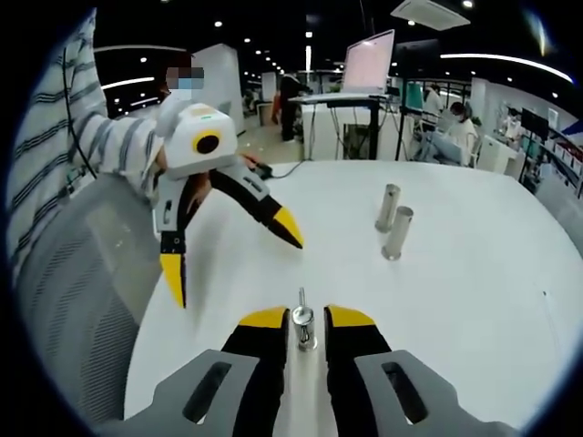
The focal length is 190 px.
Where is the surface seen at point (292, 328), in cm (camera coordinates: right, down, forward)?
(-0.7, 9.5, 15.7)

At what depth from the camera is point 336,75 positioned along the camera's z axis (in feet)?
13.473

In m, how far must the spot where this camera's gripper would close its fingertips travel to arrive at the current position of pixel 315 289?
0.066

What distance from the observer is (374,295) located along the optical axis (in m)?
0.177

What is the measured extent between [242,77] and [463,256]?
548.3cm

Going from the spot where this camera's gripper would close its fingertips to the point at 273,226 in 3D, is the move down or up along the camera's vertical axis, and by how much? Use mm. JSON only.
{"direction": "up", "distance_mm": 58}

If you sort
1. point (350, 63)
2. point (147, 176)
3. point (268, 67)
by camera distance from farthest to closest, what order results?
1. point (268, 67)
2. point (350, 63)
3. point (147, 176)

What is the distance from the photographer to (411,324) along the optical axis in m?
0.144

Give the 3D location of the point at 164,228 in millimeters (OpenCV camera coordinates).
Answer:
(-124, 5, 144)

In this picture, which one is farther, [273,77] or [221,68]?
[273,77]

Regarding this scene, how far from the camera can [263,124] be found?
15.450ft

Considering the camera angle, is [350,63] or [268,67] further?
[268,67]

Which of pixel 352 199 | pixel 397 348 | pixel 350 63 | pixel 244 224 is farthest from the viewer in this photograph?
pixel 350 63

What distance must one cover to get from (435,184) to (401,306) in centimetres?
33.9

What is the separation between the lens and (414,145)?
1.715m

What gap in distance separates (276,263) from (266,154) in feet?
9.393

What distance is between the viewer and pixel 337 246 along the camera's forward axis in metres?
0.238

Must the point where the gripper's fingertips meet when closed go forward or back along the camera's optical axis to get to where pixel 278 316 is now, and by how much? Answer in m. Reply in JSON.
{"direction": "back", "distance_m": 0.029}

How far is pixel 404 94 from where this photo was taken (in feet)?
3.966

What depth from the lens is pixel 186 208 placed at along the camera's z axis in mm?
167

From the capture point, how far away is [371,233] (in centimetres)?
25.2

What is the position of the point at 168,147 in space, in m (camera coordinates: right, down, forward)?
(-0.122, -0.069, 0.139)

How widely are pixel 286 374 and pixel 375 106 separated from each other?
813 millimetres

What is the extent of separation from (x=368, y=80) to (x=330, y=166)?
1.142 feet

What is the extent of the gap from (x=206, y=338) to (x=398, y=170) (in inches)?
19.29

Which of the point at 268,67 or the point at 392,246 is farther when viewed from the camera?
the point at 268,67

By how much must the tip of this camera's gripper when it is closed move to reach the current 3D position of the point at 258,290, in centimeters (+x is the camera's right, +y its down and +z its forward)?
(-4.9, 1.0, 6.7)
